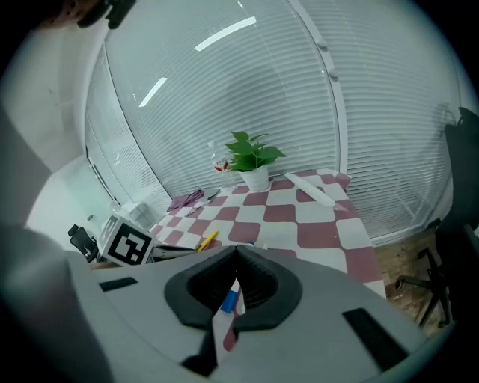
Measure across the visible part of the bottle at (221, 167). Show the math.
Real size ≈ 21.4 cm
Edge pixels: (212, 141), (230, 189)
Apparent size = √((230 − 212)² + (189 − 141)²) = 51 px
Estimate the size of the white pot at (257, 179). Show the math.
Real size ≈ 8.0 cm
Edge pixels: (246, 183), (268, 176)
Apparent size = √((268 − 246)² + (183 − 176)²) = 23 px
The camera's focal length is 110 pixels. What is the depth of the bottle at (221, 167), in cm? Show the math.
Distance = focal length × real size / apparent size = 110 × 21.4 / 51 = 46.2 cm
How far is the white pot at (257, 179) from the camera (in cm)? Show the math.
Distance = focal length × real size / apparent size = 110 × 8.0 / 23 = 38.3 cm
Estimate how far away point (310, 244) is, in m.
0.189
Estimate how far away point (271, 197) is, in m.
0.366
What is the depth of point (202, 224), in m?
0.379
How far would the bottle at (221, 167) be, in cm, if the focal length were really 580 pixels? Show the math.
Distance = focal length × real size / apparent size = 580 × 21.4 / 51 = 243.4 cm
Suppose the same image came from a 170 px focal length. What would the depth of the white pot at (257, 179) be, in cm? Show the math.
Distance = focal length × real size / apparent size = 170 × 8.0 / 23 = 59.1 cm
